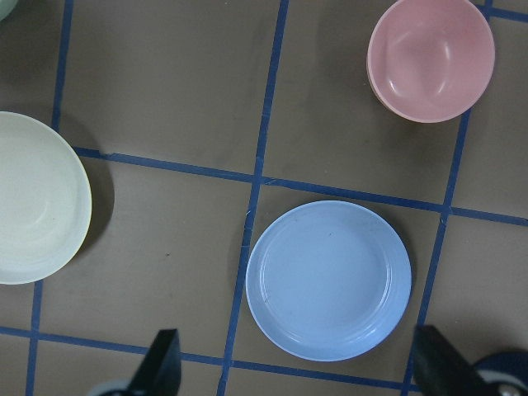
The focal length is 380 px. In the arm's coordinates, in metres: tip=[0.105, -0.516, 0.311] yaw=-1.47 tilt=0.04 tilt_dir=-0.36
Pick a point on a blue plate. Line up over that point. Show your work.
Blue plate: pixel (328, 274)
Going straight down, the gripper lands at: (272, 231)
Error right in the image ≈ 0.071 m
Error up in the image ≈ -0.058 m
Image right, in the arm's axes = (cos(yaw), sin(yaw)) = (cos(-1.47), sin(-1.47)) = (0.101, -0.995)
Image up, in the arm's axes = (-sin(yaw), cos(yaw)) = (0.995, 0.101)
Move = error right * image right + error up * image up = 0.071 * (0.101, -0.995) + (-0.058) * (0.995, 0.101) = (-0.051, -0.077) m
New position = tip + move = (0.105, -0.516) + (-0.051, -0.077) = (0.054, -0.593) m
Length of the move = sqrt((-0.051)^2 + (-0.077)^2) = 0.092 m
Lined up before moving (within 0.02 m)? 0.092 >= 0.02, so no
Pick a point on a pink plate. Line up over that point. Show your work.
Pink plate: pixel (431, 49)
Going straight down, the gripper lands at: (272, 231)
Error right in the image ≈ 0.189 m
Error up in the image ≈ 0.213 m
Image right, in the arm's axes = (cos(yaw), sin(yaw)) = (cos(-1.47), sin(-1.47)) = (0.101, -0.995)
Image up, in the arm's axes = (-sin(yaw), cos(yaw)) = (0.995, 0.101)
Move = error right * image right + error up * image up = 0.189 * (0.101, -0.995) + 0.213 * (0.995, 0.101) = (0.231, -0.167) m
New position = tip + move = (0.105, -0.516) + (0.231, -0.167) = (0.336, -0.683) m
Length of the move = sqrt(0.231^2 + (-0.167)^2) = 0.285 m
Lined up before moving (within 0.02 m)? 0.285 >= 0.02, so no
